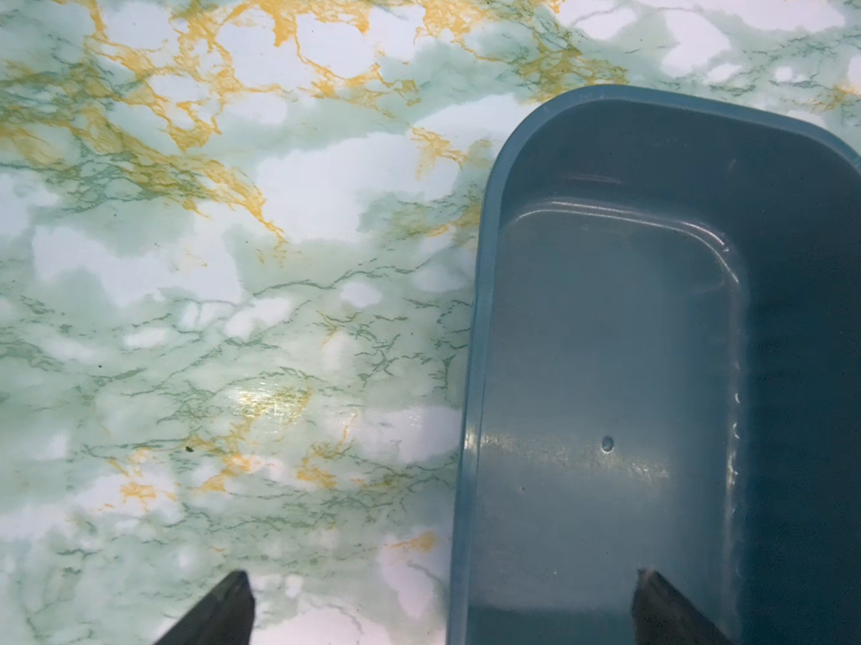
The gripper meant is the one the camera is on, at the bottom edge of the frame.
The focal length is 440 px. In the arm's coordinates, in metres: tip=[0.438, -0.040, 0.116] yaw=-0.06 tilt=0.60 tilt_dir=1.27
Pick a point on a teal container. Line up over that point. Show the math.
Teal container: at (688, 410)
Where the gripper would land: (396, 493)
Offset right in the picture ~ 0.142 m
Offset up in the picture ~ 0.033 m
Picture right, in the arm's axes = (cos(yaw), sin(yaw)) = (cos(-0.06), sin(-0.06)) = (0.998, -0.060)
Picture up, in the arm's axes = (-sin(yaw), cos(yaw)) = (0.060, 0.998)
Move = offset right * picture right + offset up * picture up = 0.142 * (0.998, -0.060) + 0.033 * (0.060, 0.998) = (0.144, 0.024) m
Goal = tip + move = (0.438, -0.040) + (0.144, 0.024) = (0.582, -0.016) m
Length of the move = sqrt(0.144**2 + 0.024**2) = 0.146 m
Lined up to begin with (within 0.02 m)? 0.146 >= 0.02, so no
